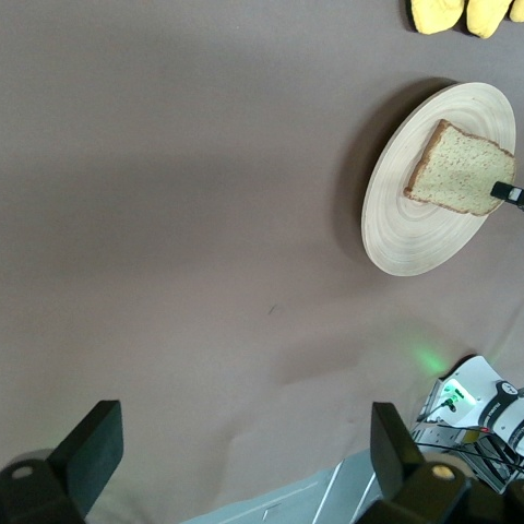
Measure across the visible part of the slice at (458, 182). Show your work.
Physical size ≈ 11.2 cm
Edges: (447, 208), (480, 137)
Size in the image = sqrt((480 - 447)^2 + (208 - 137)^2) = 78 px
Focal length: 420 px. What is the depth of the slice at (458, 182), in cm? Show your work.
Distance from the camera = focal length * physical size / size in the image = 420 * 11.2 / 78 = 60.3 cm
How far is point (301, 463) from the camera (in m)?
0.94
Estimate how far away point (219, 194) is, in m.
0.50
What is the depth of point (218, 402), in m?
0.69
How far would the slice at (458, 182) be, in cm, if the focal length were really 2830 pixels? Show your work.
Distance from the camera = focal length * physical size / size in the image = 2830 * 11.2 / 78 = 406.4 cm
